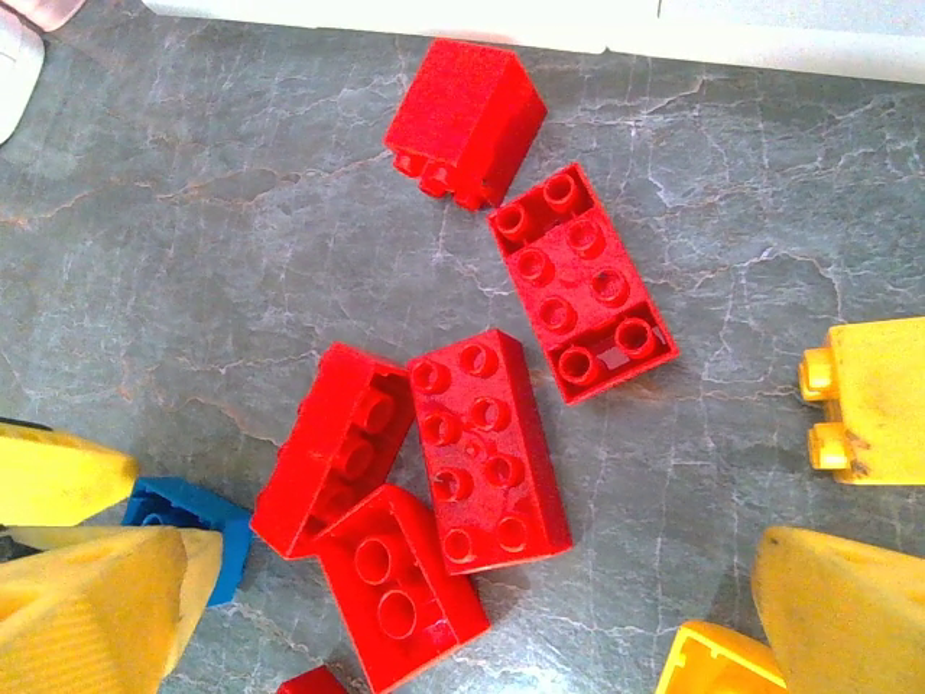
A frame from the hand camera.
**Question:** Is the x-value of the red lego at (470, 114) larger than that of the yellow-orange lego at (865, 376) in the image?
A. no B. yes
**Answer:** A

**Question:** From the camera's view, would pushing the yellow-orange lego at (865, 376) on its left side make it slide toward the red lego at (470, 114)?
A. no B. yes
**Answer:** A

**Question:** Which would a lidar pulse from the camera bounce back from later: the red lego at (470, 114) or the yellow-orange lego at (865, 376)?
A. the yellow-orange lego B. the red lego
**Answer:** B

